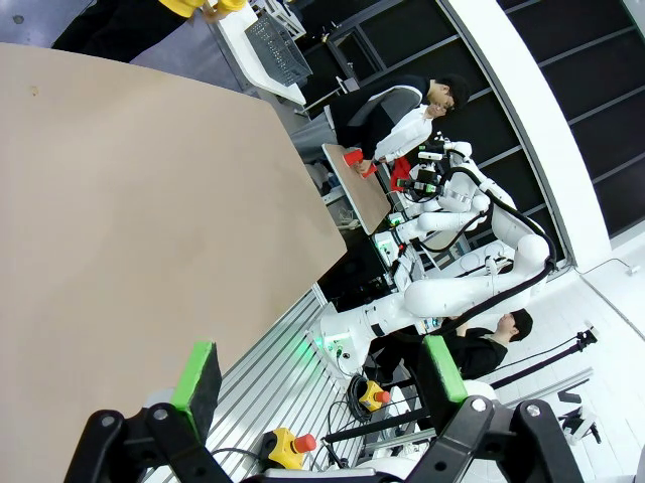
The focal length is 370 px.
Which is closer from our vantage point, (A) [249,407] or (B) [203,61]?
(A) [249,407]

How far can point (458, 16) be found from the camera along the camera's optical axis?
3.078 meters

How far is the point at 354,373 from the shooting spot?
1.119m

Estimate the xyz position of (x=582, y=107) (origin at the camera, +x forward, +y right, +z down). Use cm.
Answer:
(301.0, 279.3, -150.5)

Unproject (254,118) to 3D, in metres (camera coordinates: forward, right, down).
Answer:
(1.028, -0.199, -0.383)

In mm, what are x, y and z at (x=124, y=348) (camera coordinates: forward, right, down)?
(379, -233, 120)

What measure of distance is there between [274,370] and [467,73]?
3654 mm

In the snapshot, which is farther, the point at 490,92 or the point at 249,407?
the point at 490,92

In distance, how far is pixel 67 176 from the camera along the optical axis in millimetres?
390

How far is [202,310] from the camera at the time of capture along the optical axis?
0.527 meters

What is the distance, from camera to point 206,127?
75.9cm

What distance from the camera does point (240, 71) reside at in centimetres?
118.5

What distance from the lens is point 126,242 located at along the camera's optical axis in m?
0.449

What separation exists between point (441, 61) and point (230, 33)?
2.921 m

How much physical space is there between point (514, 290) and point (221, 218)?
0.719 m

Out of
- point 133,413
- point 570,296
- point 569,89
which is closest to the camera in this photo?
point 133,413

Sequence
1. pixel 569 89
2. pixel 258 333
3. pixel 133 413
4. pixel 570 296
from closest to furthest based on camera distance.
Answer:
pixel 133 413 < pixel 258 333 < pixel 569 89 < pixel 570 296

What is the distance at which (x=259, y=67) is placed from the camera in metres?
1.309

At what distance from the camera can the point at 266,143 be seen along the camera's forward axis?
102.9 cm

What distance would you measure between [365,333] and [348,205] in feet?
4.339

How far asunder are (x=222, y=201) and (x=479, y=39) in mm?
3620

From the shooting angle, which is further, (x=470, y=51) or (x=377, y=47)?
(x=377, y=47)

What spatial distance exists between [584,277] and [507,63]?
252.0 centimetres
